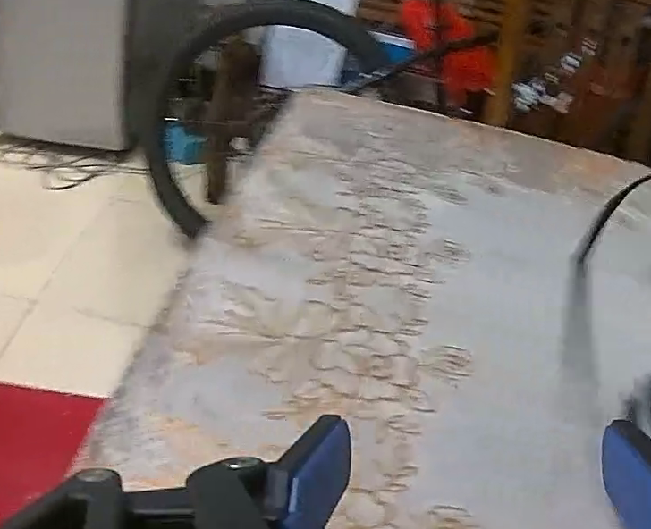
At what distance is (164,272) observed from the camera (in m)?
1.625

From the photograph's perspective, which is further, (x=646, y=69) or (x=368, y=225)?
(x=646, y=69)

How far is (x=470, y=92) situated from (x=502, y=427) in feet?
4.700

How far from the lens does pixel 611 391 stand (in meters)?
0.371

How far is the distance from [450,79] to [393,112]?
1041mm

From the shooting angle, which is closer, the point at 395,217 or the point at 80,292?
the point at 395,217

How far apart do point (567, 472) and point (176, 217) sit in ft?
4.733

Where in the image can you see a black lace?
[596, 232]

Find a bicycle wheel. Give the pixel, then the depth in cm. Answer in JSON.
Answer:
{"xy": [191, 128], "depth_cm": 187.2}

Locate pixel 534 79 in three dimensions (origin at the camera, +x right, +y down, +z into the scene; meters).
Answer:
(0.427, -0.394, 1.317)

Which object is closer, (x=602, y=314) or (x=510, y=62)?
(x=602, y=314)

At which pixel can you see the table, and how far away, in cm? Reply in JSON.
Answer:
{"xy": [370, 289], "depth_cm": 42.7}

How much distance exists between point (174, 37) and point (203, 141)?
44.3cm

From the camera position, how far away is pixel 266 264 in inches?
17.10

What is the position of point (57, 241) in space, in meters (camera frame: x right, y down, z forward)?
(-0.717, -0.060, 1.673)

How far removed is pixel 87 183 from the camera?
1913 mm

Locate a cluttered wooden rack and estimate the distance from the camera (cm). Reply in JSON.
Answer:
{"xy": [596, 20], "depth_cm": 117.3}

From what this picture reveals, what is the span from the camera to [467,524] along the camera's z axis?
0.285 m

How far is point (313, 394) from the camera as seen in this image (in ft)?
1.132

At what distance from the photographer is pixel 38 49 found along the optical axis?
1.860m

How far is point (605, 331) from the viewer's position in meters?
0.421
